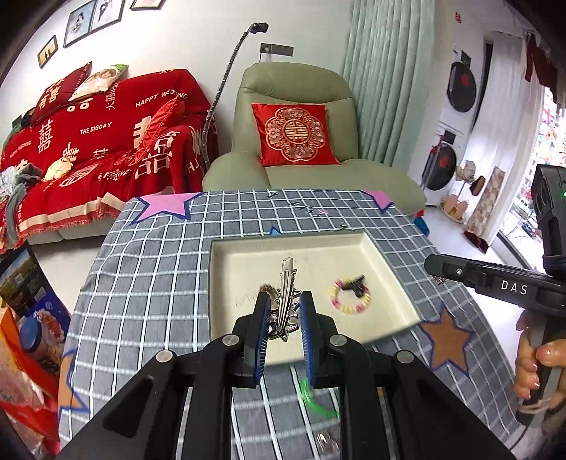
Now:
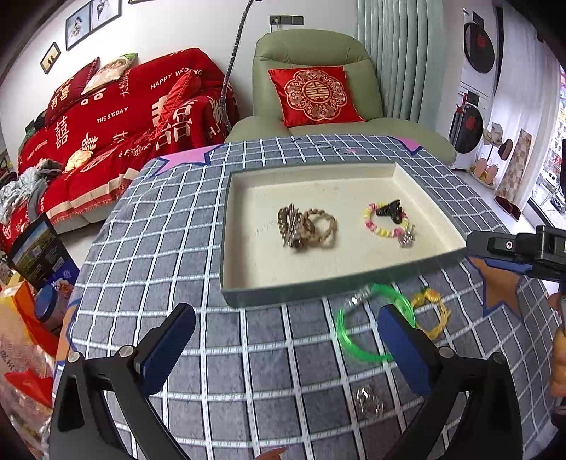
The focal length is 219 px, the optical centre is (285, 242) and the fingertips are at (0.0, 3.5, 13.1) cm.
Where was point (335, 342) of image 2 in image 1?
[301, 402]
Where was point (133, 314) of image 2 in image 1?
[132, 373]
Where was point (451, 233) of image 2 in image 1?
[406, 306]
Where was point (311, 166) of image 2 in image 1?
[285, 238]
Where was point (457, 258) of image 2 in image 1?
[409, 327]
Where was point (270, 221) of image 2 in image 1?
[249, 293]
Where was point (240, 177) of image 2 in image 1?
[220, 244]
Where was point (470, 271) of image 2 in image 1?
[420, 337]
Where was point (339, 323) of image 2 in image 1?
[303, 388]
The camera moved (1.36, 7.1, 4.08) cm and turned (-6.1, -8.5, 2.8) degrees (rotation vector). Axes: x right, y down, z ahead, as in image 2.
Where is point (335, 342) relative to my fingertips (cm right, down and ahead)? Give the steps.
Match in image 1: (301, 402)
Lens distortion: too large to triangulate
Estimated depth ≈ 17.3 cm
Right of the camera ≈ 4.3 cm
Down from the camera ≈ 8.7 cm
From the fingertips = (right, down, depth) - fingertips = (4.3, 8.7, 17.3) - (0.0, 3.5, 13.1) = (4.3, 5.2, 4.2) cm
Would the fingertips close on that exact spot? no
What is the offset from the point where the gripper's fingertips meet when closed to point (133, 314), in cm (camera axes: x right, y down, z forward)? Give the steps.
Match in image 1: (132, 373)
Lens distortion: too large to triangulate
Estimated depth ≈ 18.8 cm
Right of the camera ≈ -16.7 cm
Down from the camera ≈ 8.0 cm
From the fingertips = (right, down, depth) - fingertips = (-16.7, 8.0, 18.8) - (0.0, 3.5, 13.1) = (-16.7, 4.5, 5.7) cm
Would the fingertips close on that exact spot? no
